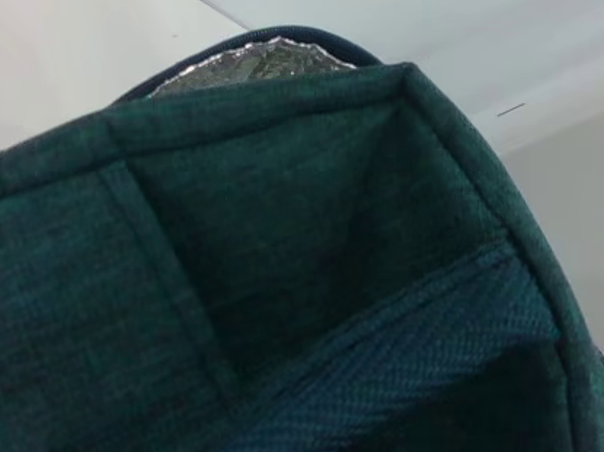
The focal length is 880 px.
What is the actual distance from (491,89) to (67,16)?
2.503 ft

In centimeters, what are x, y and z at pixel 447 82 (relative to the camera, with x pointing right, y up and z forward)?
(17.1, 16.9, 104.5)

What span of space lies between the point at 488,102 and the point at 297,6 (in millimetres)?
551

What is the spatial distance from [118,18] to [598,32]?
719 mm

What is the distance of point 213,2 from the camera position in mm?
659

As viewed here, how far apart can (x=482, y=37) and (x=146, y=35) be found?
482mm

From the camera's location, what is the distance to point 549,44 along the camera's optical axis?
3.426 ft

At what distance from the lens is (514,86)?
117.3 centimetres

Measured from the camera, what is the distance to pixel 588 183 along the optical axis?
1567mm

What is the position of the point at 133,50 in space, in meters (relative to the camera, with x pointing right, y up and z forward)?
(-0.100, 0.105, 0.531)

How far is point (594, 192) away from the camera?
1.564 m

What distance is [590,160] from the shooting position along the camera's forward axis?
156.5 centimetres

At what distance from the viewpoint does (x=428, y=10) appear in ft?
2.674

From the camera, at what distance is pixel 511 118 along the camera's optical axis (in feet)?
4.413

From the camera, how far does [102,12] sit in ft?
1.683

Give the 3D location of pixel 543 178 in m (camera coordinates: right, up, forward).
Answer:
(0.432, 0.086, 1.592)
